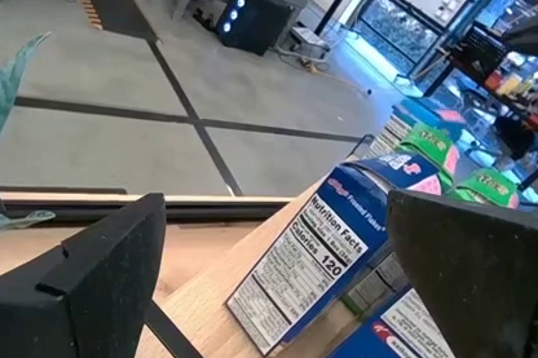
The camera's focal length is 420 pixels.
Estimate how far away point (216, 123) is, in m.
1.988
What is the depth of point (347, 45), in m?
3.680
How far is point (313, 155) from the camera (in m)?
2.182
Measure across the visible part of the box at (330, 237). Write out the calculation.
Actual size ≈ 14.1 cm
Edges: (243, 326), (413, 154)
Size in pixels = √((413 - 243)² + (326 - 154)²) = 242 px
